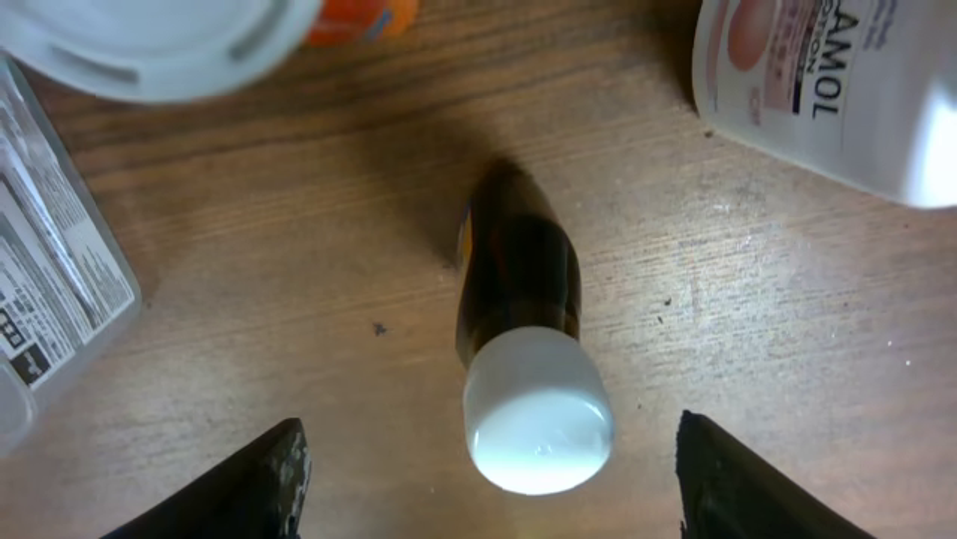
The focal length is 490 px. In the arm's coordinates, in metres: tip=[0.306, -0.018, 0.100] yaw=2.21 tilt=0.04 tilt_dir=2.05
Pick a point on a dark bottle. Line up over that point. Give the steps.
Dark bottle: at (521, 285)
Going straight down, the gripper lands at: (473, 446)
Error right in the image ~ 0.013 m
Error up in the image ~ 0.019 m
Image right, in the arm's axes = (cos(yaw), sin(yaw)) = (cos(2.21), sin(2.21)) = (-0.597, 0.803)
Image up, in the arm's axes = (-sin(yaw), cos(yaw)) = (-0.803, -0.597)
Move = error right * image right + error up * image up = 0.013 * (-0.597, 0.803) + 0.019 * (-0.803, -0.597) = (-0.023, -0.001) m
Target = tip + move = (0.306, -0.018) + (-0.023, -0.001) = (0.283, -0.019) m
Length of the move = sqrt((-0.023)**2 + (-0.001)**2) = 0.023 m
Lined up before the move (within 0.02 m)? 0.023 >= 0.02, so no
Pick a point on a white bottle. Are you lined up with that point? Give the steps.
White bottle: at (838, 90)
Going straight down, the gripper lands at: (473, 446)
Error right in the image ~ 0.078 m
Error up in the image ~ 0.063 m
Image right, in the arm's axes = (cos(yaw), sin(yaw)) = (cos(2.21), sin(2.21)) = (-0.597, 0.803)
Image up, in the arm's axes = (-sin(yaw), cos(yaw)) = (-0.803, -0.597)
Move = error right * image right + error up * image up = 0.078 * (-0.597, 0.803) + 0.063 * (-0.803, -0.597) = (-0.097, 0.025) m
Target = tip + move = (0.306, -0.018) + (-0.097, 0.025) = (0.209, 0.007) m
Length of the move = sqrt((-0.097)**2 + 0.025**2) = 0.100 m
Lined up (within 0.02 m)? 0.100 >= 0.02, so no
